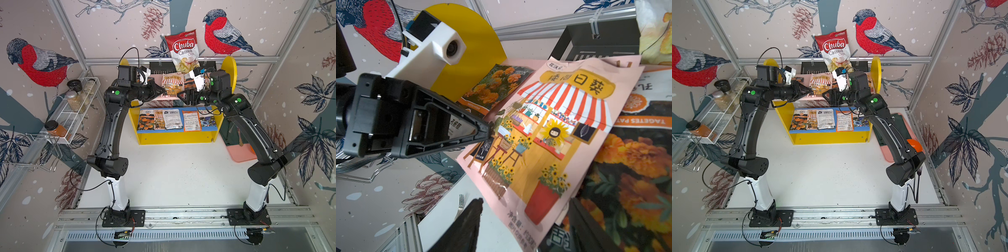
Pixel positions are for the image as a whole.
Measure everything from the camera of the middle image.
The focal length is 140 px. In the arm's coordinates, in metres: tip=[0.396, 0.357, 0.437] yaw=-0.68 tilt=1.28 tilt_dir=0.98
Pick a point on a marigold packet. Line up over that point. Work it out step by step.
Marigold packet: pixel (658, 174)
Going straight down, the gripper lands at: (529, 210)
Error right in the image ≈ 0.090 m
Error up in the image ≈ 0.012 m
Image right, in the arm's axes = (cos(yaw), sin(yaw)) = (cos(-0.68), sin(-0.68)) = (0.778, -0.629)
Image up, in the arm's axes = (-sin(yaw), cos(yaw)) = (0.629, 0.778)
Move = error right × image right + error up × image up = 0.090 × (0.778, -0.629) + 0.012 × (0.629, 0.778) = (0.078, -0.047) m
Goal = tip + move = (0.396, 0.357) + (0.078, -0.047) = (0.474, 0.310) m
Distance to move = √(0.078² + (-0.047)²) = 0.091 m
Lined up before the move (within 0.02 m)? 0.091 ≥ 0.02, so no
